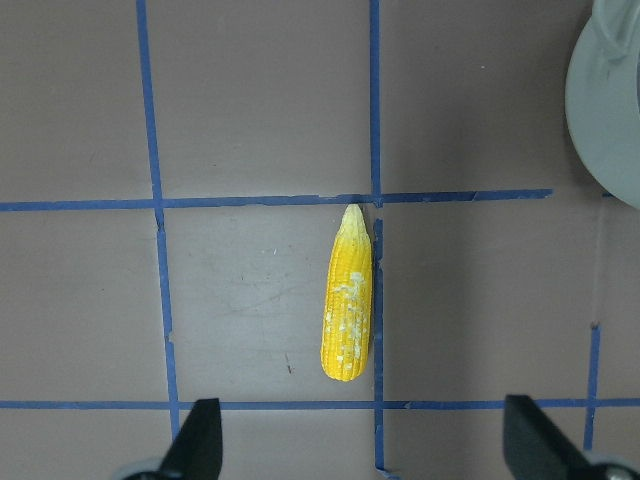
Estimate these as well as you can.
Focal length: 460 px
measured depth of point (620,425): 53.2 cm.
measured distance point (331,295) to point (212,71): 26.7 cm.
viewer distance to point (304,122): 49.3 cm.
camera range to point (93,298): 53.5 cm.
point (331,295) distance to camera: 47.6 cm.
